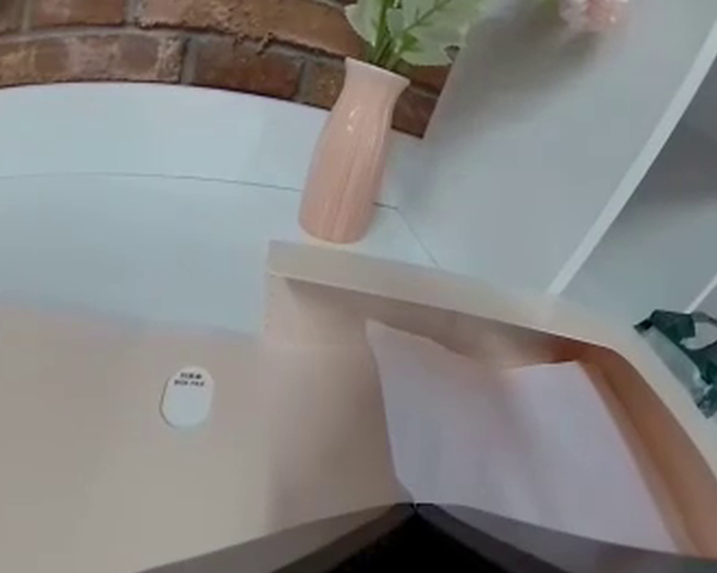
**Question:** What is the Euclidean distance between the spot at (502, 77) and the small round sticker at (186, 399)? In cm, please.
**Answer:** about 28.8 centimetres

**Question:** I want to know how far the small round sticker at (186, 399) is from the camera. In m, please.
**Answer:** about 0.126 metres

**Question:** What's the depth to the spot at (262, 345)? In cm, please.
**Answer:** about 15.8 centimetres

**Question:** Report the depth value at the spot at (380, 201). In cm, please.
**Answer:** about 36.0 centimetres

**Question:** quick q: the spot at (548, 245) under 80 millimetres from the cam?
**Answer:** nope

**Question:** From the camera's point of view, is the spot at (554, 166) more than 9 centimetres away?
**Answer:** yep

